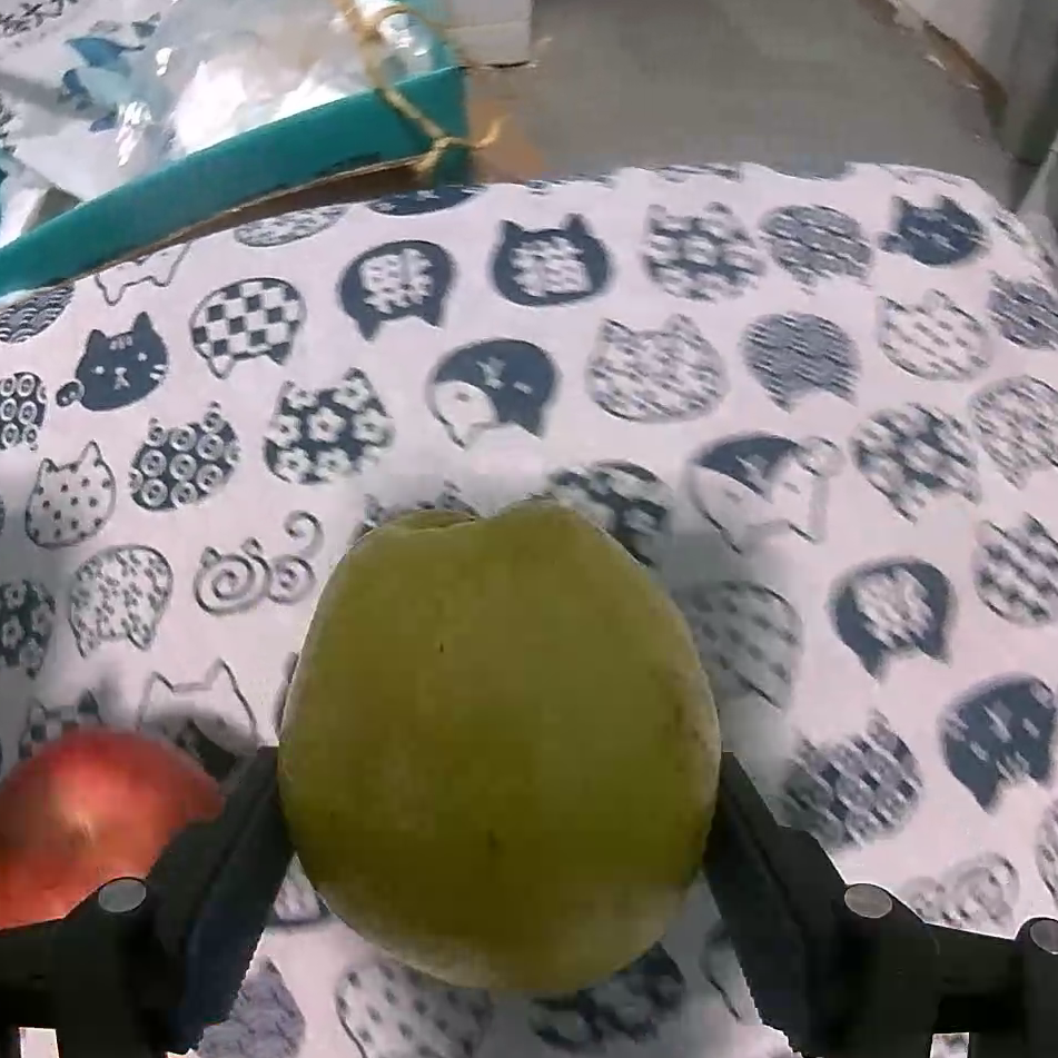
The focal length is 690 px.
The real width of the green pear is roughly six centimetres.
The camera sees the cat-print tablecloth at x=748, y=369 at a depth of twenty centimetres.
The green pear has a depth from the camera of eight centimetres.
